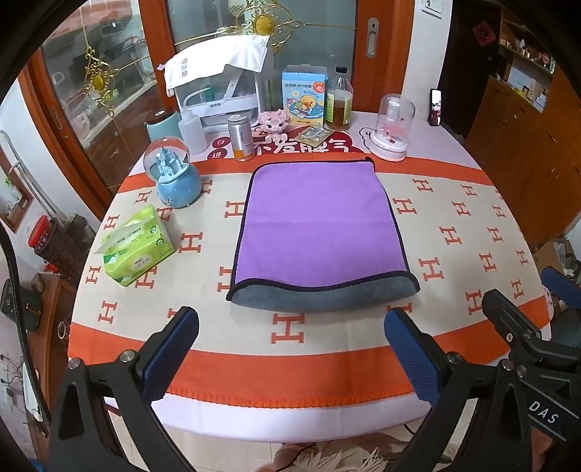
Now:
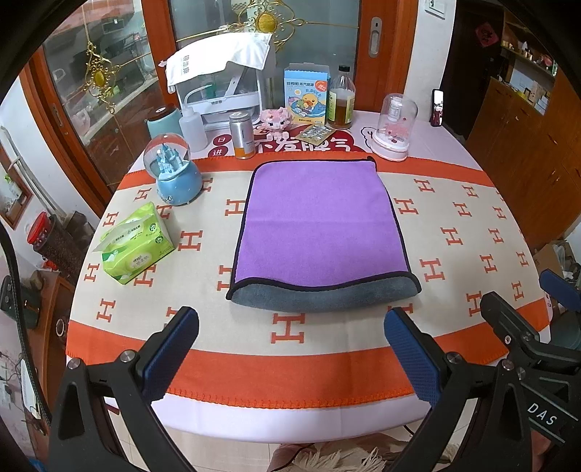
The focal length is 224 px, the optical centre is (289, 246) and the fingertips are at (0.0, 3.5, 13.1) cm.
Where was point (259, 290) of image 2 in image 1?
[259, 291]
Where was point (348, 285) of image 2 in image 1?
[347, 285]
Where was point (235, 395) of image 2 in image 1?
[236, 395]
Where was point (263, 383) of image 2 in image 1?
[264, 382]
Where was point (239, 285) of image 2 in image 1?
[239, 286]
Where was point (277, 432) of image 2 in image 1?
[278, 431]
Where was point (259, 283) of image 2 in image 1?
[258, 283]
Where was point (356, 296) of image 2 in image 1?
[356, 296]
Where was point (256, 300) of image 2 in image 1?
[256, 300]
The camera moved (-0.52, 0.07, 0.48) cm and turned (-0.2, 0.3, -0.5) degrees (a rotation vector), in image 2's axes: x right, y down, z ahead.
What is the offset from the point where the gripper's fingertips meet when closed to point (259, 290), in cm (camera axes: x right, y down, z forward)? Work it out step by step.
Match in image 1: (259, 291)
Lens distortion: small
Corrected for the turn = (259, 291) rotated by (0.2, -0.3, 0.5) degrees = (257, 290)
Shift in x = 257 − 259 = -2 px, too small to triangulate
Depth ≈ 30.1 cm
Right of the camera ≈ -4.1 cm
Down from the camera ≈ 6.1 cm
Offset = (right, down, depth) − fingertips = (-4.1, 6.1, 30.1) − (0.0, 3.5, 13.1) = (-4.1, 2.6, 17.0) cm
Between the fingers? no
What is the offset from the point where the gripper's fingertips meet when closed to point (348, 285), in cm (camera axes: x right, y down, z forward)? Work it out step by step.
Match in image 1: (347, 285)
Lens distortion: small
Corrected for the turn = (347, 285) rotated by (0.2, -0.3, 0.5) degrees = (345, 285)
Shift in x = 345 − 348 = -3 px, too small to triangulate
Depth ≈ 31.5 cm
Right of the camera ≈ 8.6 cm
Down from the camera ≈ 5.7 cm
Offset = (right, down, depth) − fingertips = (8.6, 5.7, 31.5) − (0.0, 3.5, 13.1) = (8.6, 2.2, 18.4) cm
Between the fingers? no
